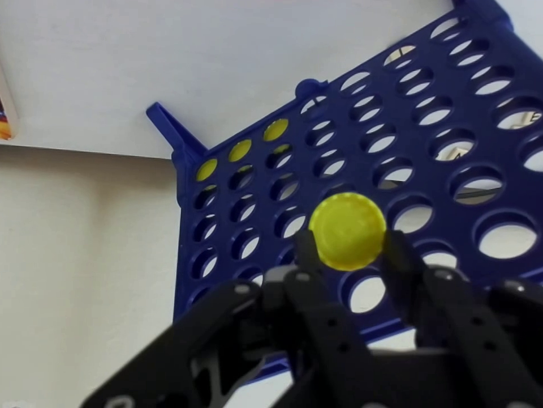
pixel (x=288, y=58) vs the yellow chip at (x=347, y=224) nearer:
yellow chip at (x=347, y=224)
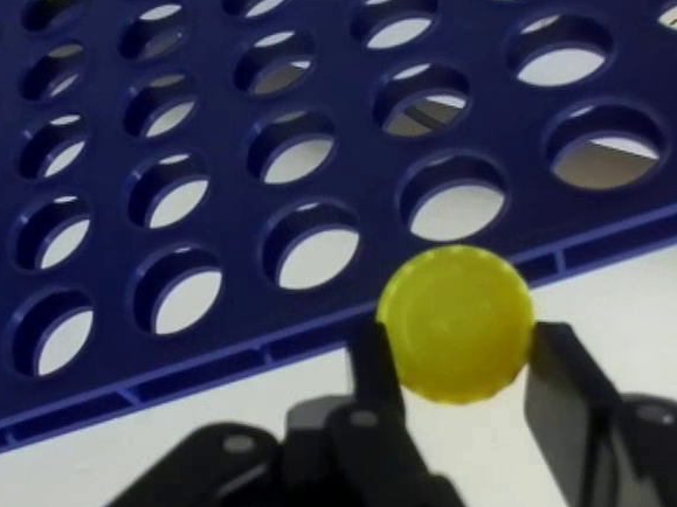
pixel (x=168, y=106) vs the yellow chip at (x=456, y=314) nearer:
yellow chip at (x=456, y=314)
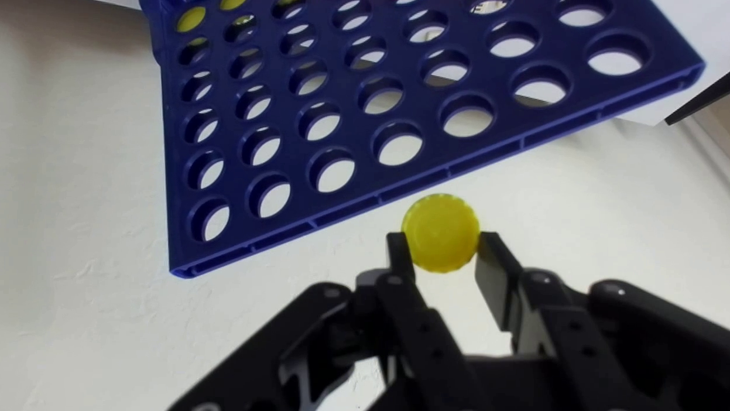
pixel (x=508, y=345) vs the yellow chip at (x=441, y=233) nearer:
yellow chip at (x=441, y=233)
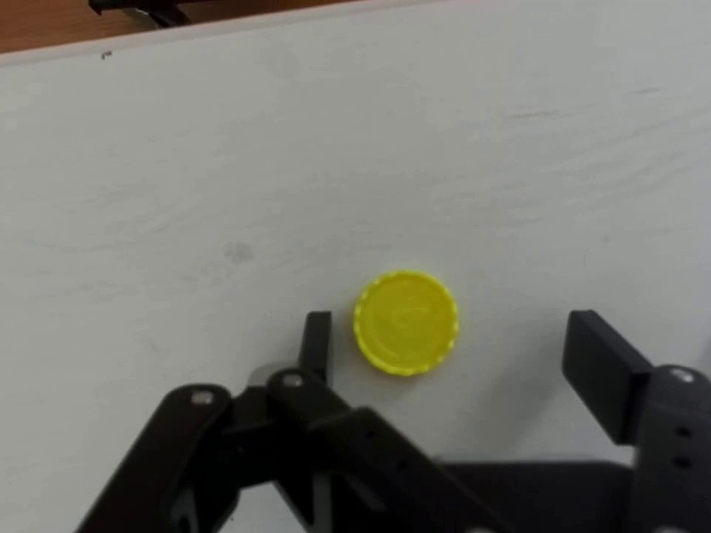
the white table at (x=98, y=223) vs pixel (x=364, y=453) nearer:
pixel (x=364, y=453)
